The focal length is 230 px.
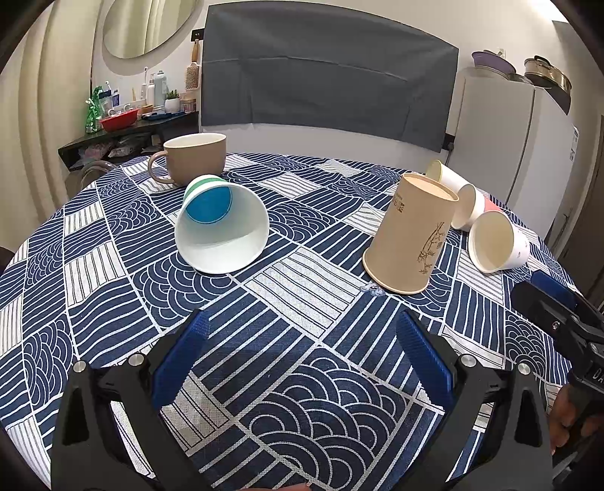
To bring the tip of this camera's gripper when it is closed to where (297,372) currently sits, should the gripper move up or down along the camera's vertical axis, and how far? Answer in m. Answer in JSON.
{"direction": "down", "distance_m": 0.041}

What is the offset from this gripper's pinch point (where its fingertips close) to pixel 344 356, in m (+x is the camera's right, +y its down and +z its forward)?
(0.028, 0.036, 0.007)

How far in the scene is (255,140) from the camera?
932 millimetres

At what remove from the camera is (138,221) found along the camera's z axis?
0.231 m

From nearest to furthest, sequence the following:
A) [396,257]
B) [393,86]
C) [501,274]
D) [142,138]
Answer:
1. [396,257]
2. [501,274]
3. [142,138]
4. [393,86]

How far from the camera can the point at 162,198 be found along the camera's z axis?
0.280 m

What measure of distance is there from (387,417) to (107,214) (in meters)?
0.377

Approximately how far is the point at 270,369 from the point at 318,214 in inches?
7.80

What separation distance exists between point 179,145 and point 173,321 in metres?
0.287

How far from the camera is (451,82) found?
75.4 cm

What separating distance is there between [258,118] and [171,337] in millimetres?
997

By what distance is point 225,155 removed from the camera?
0.327m

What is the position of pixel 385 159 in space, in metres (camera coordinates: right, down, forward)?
(0.398, -0.416, 1.006)

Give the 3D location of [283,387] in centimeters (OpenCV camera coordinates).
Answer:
(-1.1, 8.1, 11.7)

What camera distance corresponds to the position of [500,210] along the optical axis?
0.861 feet

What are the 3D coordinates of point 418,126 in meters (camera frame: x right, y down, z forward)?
(0.560, -0.575, 0.906)

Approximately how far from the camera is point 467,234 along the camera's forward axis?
297mm

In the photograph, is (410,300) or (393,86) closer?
(410,300)

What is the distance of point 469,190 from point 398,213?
220 mm

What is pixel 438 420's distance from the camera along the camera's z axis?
0.096 metres

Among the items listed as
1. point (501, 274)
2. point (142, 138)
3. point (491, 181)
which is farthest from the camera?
point (491, 181)

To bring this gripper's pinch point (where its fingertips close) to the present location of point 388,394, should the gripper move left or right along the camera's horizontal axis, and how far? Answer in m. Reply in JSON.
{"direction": "right", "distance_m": 0.054}

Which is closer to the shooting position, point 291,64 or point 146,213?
point 146,213

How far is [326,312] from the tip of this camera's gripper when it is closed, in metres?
0.042

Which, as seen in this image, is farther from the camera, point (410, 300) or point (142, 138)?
point (142, 138)

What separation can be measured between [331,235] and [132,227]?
0.232 metres

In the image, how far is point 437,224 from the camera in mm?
152
